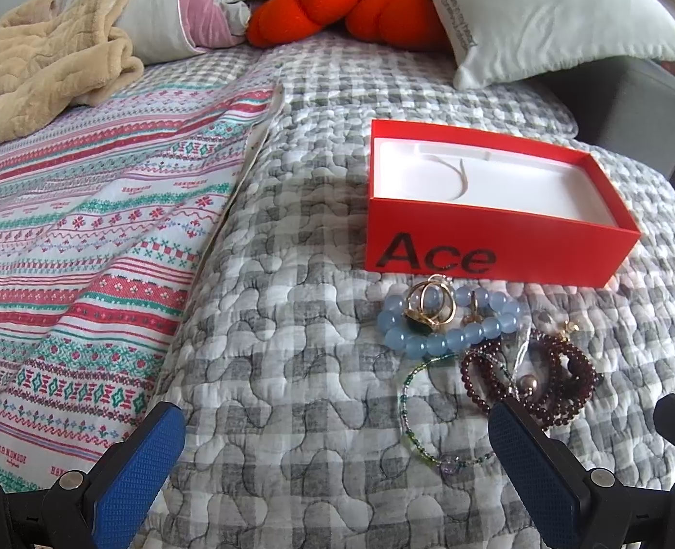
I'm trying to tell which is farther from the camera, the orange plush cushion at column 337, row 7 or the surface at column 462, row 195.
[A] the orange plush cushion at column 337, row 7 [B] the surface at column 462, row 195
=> [A] the orange plush cushion at column 337, row 7
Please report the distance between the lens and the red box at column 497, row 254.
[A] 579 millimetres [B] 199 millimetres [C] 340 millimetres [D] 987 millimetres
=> [B] 199 millimetres
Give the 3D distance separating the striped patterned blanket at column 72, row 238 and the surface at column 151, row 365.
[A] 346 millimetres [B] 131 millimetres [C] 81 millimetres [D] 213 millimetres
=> [D] 213 millimetres
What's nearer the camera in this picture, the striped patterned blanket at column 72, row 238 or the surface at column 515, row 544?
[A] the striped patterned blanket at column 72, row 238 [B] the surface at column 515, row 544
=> [B] the surface at column 515, row 544
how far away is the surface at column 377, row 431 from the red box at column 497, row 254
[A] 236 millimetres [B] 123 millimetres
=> [B] 123 millimetres
